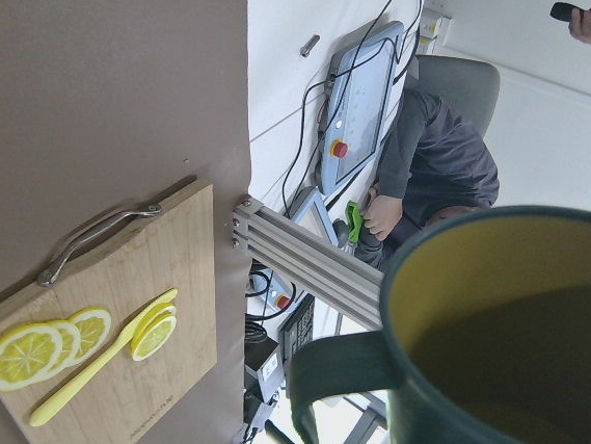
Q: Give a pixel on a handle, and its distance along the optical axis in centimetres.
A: <329, 376>, 11.3 centimeters
